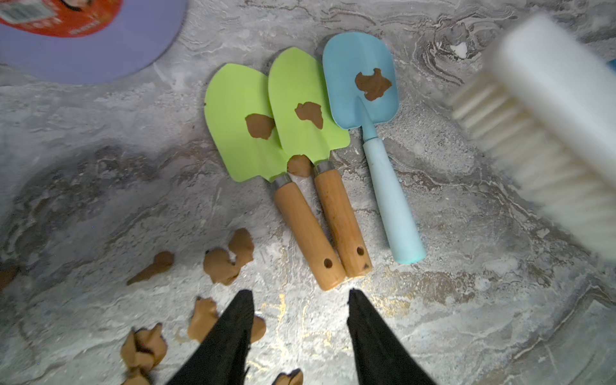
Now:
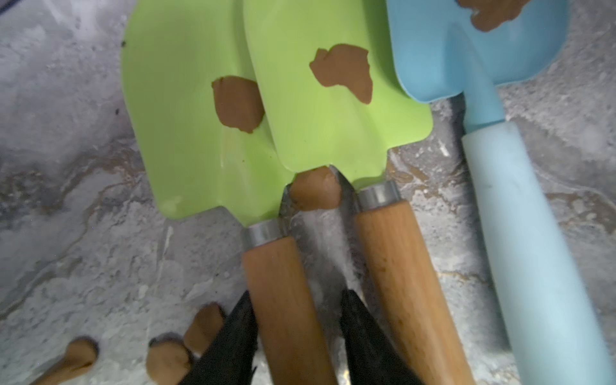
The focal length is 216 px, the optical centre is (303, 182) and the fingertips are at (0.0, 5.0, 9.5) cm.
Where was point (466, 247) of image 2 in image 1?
[369, 197]
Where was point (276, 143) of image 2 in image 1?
[281, 142]
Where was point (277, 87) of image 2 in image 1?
[281, 119]
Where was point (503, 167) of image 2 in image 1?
[376, 155]
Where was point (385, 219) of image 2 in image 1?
[327, 175]
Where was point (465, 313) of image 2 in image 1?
[370, 229]
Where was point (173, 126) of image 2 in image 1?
[230, 134]
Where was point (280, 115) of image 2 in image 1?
[282, 131]
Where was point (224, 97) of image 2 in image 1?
[251, 123]
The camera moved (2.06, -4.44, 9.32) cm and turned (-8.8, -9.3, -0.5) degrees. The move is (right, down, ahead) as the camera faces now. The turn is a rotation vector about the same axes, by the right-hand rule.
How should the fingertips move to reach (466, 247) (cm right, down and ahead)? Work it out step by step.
Same point in image 1: (369, 197)
Lens distortion: small
Without the rotation = (369, 197) rotated by (8.8, 9.3, 0.5) degrees = (410, 164)
Disparity in y = 164 − 247 = -83 px
Pixels from centre = 164 − 182 = -18 px
Depth = (focal length × move down − pixels from centre × move ahead) ÷ disparity = (216 × (-4.44) − (-18) × 9.32) ÷ (-83) = (-959.04 − (-167.76)) ÷ (-83) = -791.28 ÷ (-83) = 9.5 cm
Right of the camera ≈ 7.3 cm
Down from the camera ≈ 2.7 cm
From the fingertips = (right, down, depth) − fingertips = (7.3, 2.7, 9.5) − (0.0, 5.0, 9.5) = (7.3, -2.3, 0.0) cm
Would the fingertips close on that exact spot? no
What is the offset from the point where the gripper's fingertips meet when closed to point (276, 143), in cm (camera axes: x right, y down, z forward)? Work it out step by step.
Same point in image 1: (281, 142)
Lens distortion: small
Without the rotation = (281, 142) rotated by (8.8, 9.3, 0.5) degrees = (317, 106)
Disparity in x = 317 − 276 = 41 px
Pixels from centre = 317 − 303 = 14 px
Depth = (focal length × move right − pixels from centre × move ahead) ÷ disparity = (216 × 2.06 − 14 × 9.32) ÷ 41 = (444.96 − 130.48) ÷ 41 = 314.48 ÷ 41 = 7.7 cm
Right of the camera = (x − centre x) × depth ÷ focal length = (276 − 303) × 7.7 ÷ 216 = -1.0 cm
Down from the camera = (y − centre y) × depth ÷ focal length = (143 − 182) × 7.7 ÷ 216 = -1.4 cm
From the fingertips = (right, down, depth) − fingertips = (-1.0, -1.4, 7.7) − (0.0, 5.0, 9.5) = (-1.0, -6.4, -1.8) cm
Would the fingertips close on that exact spot? no
